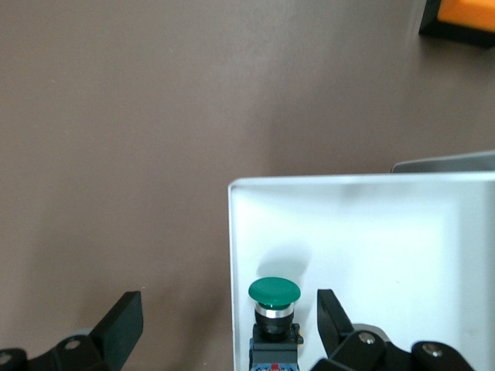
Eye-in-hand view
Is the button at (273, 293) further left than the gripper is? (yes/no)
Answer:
no
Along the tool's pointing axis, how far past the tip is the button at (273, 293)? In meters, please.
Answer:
0.042
